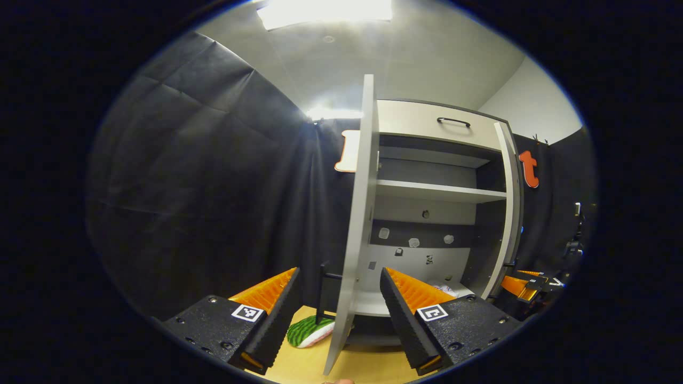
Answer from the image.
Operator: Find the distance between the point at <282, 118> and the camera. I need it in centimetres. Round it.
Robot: It's 71 cm away.
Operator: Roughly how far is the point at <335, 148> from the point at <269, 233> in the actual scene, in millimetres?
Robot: roughly 656 mm
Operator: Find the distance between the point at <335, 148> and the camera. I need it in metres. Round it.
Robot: Estimated at 0.98 m.
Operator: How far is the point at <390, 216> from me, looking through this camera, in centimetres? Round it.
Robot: Roughly 68 cm from the viewpoint.
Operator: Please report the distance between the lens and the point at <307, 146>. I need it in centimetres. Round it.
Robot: That's 97 cm.
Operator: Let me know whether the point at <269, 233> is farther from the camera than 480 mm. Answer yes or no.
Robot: Yes.
